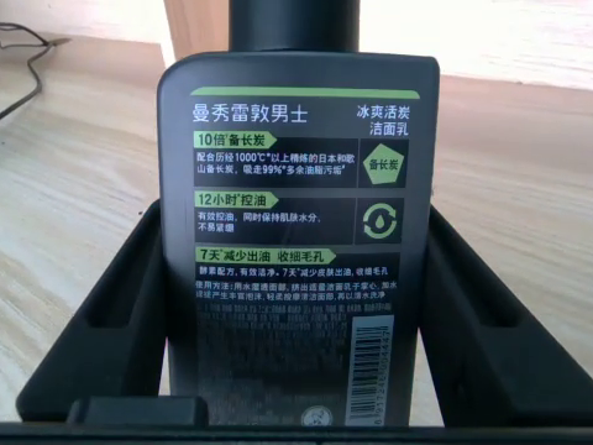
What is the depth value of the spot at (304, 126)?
8.5 cm

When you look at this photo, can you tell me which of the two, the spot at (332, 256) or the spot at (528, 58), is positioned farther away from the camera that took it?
The spot at (528, 58)

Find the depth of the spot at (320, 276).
9.1 cm

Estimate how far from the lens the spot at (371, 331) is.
9.5 cm

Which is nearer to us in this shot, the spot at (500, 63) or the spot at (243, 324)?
The spot at (243, 324)

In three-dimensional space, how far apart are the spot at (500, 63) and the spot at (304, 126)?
36.8 cm

